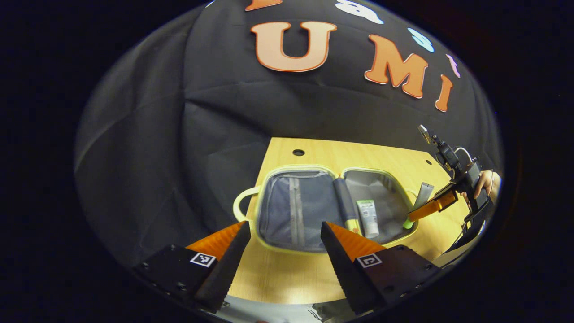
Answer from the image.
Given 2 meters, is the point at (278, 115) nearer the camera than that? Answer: Yes.
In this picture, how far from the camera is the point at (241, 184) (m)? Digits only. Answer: 0.847
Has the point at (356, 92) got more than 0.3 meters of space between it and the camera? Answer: Yes.
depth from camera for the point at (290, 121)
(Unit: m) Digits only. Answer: 0.649
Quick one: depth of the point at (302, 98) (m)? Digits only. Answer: 0.559
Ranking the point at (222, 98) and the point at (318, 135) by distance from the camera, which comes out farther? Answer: point at (318, 135)
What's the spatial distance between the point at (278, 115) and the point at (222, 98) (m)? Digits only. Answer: 0.286
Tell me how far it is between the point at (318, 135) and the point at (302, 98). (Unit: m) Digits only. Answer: 0.229
